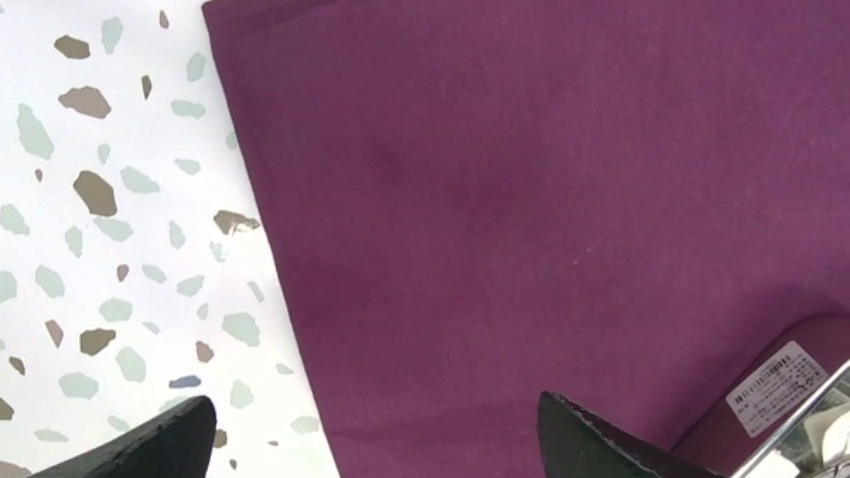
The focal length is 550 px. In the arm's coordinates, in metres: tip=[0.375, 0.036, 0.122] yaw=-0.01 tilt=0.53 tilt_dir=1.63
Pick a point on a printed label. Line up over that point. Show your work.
Printed label: at (775, 388)
Where the gripper would land: (394, 293)
Error right in the image ≈ 0.168 m
Error up in the image ≈ -0.034 m
Image right, in the arm's axes = (cos(yaw), sin(yaw)) = (cos(-0.01), sin(-0.01)) = (1.000, -0.010)
Image up, in the arm's axes = (-sin(yaw), cos(yaw)) = (0.010, 1.000)
Move = error right × image right + error up × image up = 0.168 × (1.000, -0.010) + (-0.034) × (0.010, 1.000) = (0.168, -0.036) m
New position = tip + move = (0.375, 0.036) + (0.168, -0.036) = (0.543, 0.000) m
Length of the move = √(0.168² + (-0.036)²) = 0.172 m
Lined up before moving (within 0.02 m)? 0.172 ≥ 0.02, so no
